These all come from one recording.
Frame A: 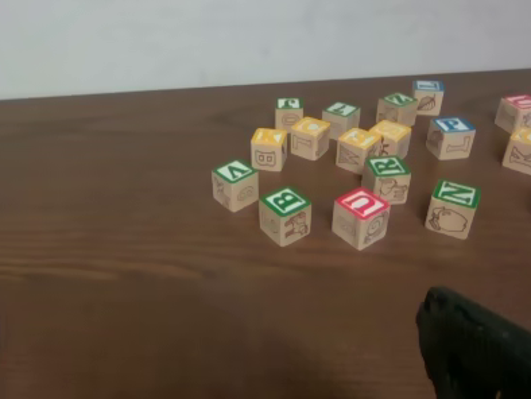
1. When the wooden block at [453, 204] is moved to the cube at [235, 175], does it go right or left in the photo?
Left
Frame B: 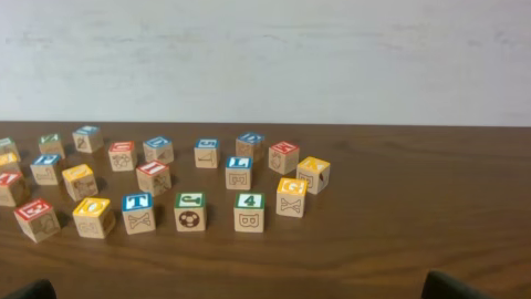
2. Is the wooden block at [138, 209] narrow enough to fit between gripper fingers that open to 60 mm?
Yes
